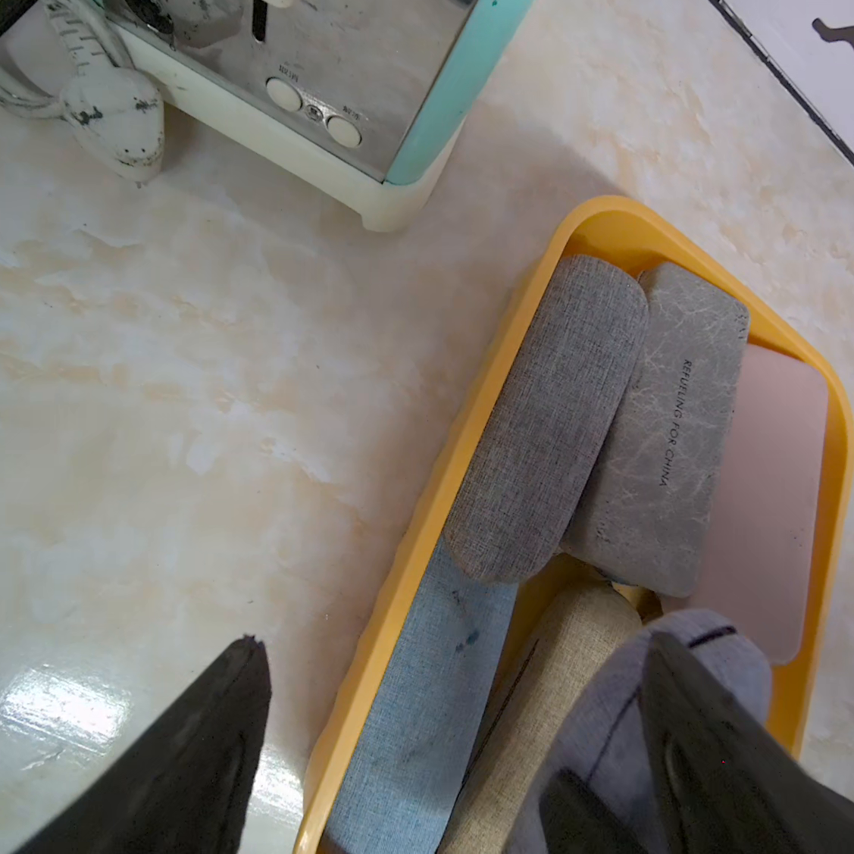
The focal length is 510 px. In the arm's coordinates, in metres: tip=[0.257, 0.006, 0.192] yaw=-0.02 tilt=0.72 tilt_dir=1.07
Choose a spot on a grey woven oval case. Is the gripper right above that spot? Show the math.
Grey woven oval case: at (570, 372)
Going straight down, the gripper lands at: (314, 546)
Error right in the image ≈ 0.104 m
Error up in the image ≈ 0.077 m
Image right, in the arm's axes = (cos(yaw), sin(yaw)) = (cos(-0.02), sin(-0.02)) = (1.000, -0.020)
Image up, in the arm's axes = (-sin(yaw), cos(yaw)) = (0.020, 1.000)
Move = error right × image right + error up × image up = 0.104 × (1.000, -0.020) + 0.077 × (0.020, 1.000) = (0.106, 0.075) m
New position = tip + move = (0.257, 0.006) + (0.106, 0.075) = (0.363, 0.081) m
Distance to move = √(0.106² + 0.075²) = 0.130 m
Lined up (within 0.02 m)? 0.130 ≥ 0.02, so no
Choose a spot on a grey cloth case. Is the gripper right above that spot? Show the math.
Grey cloth case: at (641, 520)
Going straight down, the gripper lands at: (314, 546)
Error right in the image ≈ 0.147 m
Error up in the image ≈ 0.012 m
Image right, in the arm's axes = (cos(yaw), sin(yaw)) = (cos(-0.02), sin(-0.02)) = (1.000, -0.020)
Image up, in the arm's axes = (-sin(yaw), cos(yaw)) = (0.020, 1.000)
Move = error right × image right + error up × image up = 0.147 × (1.000, -0.020) + 0.012 × (0.020, 1.000) = (0.147, 0.009) m
New position = tip + move = (0.257, 0.006) + (0.147, 0.009) = (0.404, 0.015) m
Distance to move = √(0.147² + 0.009²) = 0.147 m
Lined up (within 0.02 m)? 0.147 ≥ 0.02, so no
